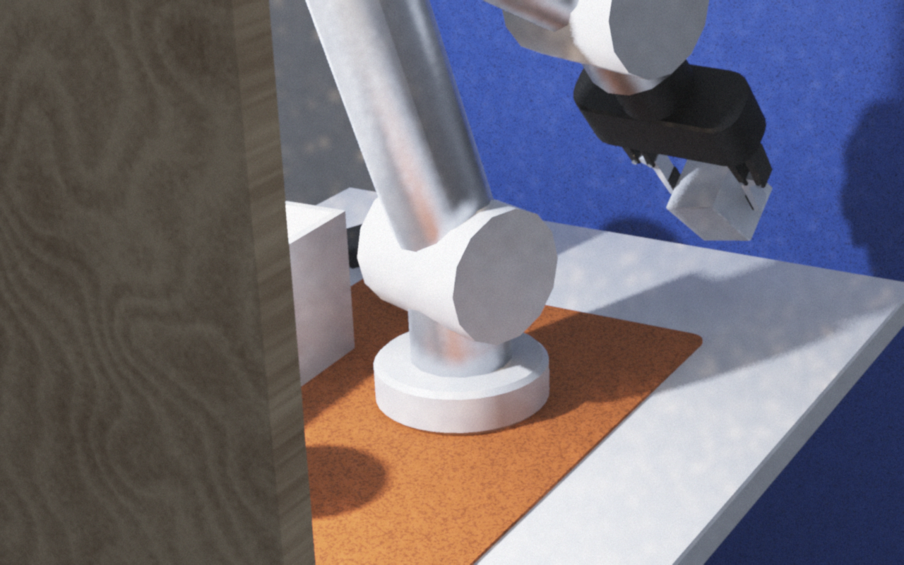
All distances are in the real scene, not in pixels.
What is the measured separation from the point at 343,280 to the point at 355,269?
19.9 centimetres

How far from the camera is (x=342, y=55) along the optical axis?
1.091 metres

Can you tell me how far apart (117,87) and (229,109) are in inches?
2.02

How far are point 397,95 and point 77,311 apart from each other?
48.1 centimetres

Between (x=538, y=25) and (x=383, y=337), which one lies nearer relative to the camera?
(x=538, y=25)

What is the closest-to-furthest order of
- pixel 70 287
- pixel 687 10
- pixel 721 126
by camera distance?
pixel 70 287 → pixel 687 10 → pixel 721 126

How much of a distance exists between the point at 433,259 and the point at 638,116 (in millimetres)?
210

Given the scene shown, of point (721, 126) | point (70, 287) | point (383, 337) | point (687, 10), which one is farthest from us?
point (383, 337)

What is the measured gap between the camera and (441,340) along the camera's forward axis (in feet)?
3.955

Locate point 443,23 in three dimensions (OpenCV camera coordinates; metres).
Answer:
(-0.009, -0.277, 1.765)

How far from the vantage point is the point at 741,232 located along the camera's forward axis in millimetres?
1381

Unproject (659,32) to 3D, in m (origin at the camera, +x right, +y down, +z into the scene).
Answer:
(0.143, -0.173, 1.138)

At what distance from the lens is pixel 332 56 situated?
1100 mm

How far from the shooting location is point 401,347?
126.9cm

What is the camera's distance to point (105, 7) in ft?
1.928

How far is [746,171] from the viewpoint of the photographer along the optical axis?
4.351 ft

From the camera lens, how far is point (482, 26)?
1740 mm

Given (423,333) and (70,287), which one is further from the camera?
(423,333)

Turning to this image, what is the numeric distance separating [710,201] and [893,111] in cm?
27.8

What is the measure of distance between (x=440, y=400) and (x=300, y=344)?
0.145m

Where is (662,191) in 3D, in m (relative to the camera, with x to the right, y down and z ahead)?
(0.217, -0.093, 1.695)

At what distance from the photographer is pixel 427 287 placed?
3.840 ft
